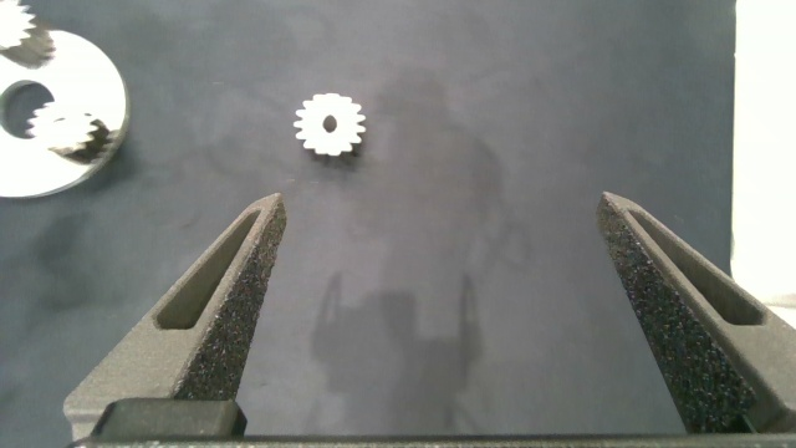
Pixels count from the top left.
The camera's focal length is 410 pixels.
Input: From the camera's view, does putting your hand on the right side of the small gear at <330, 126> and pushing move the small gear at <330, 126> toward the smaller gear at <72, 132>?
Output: Yes
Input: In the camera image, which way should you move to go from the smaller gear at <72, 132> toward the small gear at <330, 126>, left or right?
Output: Right
